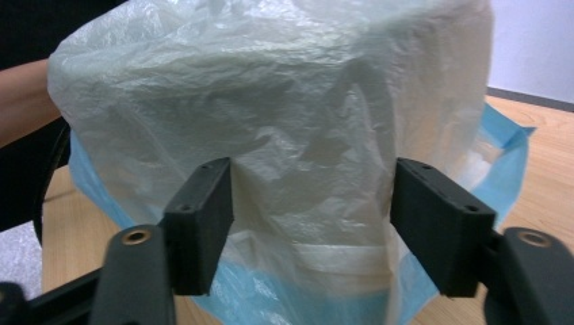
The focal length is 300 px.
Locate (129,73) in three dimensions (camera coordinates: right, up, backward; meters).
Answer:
(-0.056, 0.031, -0.104)

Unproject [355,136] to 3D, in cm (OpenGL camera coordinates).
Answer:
(2.1, 0.8, -9.1)

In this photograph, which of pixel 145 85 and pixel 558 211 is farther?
pixel 558 211

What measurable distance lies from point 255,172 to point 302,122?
0.025 m

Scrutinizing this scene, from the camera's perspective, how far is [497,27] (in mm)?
1475

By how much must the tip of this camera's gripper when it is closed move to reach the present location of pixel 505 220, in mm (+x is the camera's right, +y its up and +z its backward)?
(185, -45, -146)

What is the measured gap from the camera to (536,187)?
28.2 centimetres

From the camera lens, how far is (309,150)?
95mm

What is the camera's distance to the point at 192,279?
0.070m

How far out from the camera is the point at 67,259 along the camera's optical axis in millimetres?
305

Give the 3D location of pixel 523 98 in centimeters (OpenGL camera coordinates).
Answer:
(123.7, 33.3, -152.5)

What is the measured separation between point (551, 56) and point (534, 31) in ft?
0.460

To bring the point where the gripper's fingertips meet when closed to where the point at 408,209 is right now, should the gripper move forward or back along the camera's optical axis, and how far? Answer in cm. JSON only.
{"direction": "back", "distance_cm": 2.3}

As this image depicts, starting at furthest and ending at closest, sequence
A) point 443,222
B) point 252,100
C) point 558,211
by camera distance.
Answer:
point 558,211 > point 252,100 > point 443,222

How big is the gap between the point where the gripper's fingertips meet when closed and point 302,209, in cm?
1.5

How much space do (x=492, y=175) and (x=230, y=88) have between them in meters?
0.302

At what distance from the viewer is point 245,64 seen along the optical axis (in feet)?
0.292

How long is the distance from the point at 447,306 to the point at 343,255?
15.4 cm

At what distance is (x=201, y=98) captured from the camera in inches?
3.81

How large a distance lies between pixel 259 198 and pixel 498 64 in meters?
1.907

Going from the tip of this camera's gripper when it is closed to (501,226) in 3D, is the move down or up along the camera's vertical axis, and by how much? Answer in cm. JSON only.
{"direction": "down", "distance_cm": 5.0}

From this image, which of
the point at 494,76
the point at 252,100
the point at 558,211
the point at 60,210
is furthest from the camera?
the point at 494,76

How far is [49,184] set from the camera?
1.443 ft

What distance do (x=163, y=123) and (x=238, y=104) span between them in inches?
1.31

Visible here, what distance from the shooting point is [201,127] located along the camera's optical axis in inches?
4.06

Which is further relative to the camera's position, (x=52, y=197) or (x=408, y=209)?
(x=52, y=197)

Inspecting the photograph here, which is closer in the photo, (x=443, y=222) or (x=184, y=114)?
(x=443, y=222)
